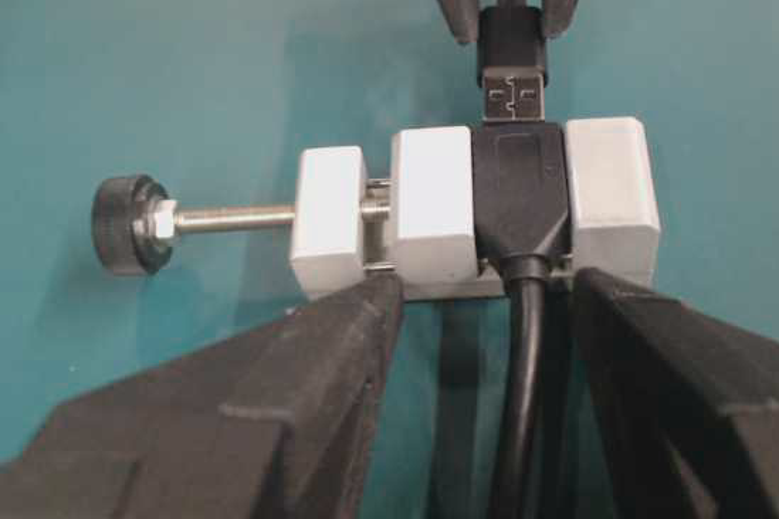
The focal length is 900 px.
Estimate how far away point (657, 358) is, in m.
0.101
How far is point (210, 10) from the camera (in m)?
0.207
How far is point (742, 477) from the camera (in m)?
0.074
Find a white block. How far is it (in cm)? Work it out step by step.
Position in the image: (434, 204)
Edge pixels: (389, 207), (472, 204)
Size in the image = √((472 - 389)² + (207 - 204)²) = 83 px
True size ≈ 1.3 cm
Depth = focal length × true size / size in the image = 900 × 1.3 / 83 = 14.1 cm
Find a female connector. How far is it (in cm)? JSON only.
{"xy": [518, 189], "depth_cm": 14.3}
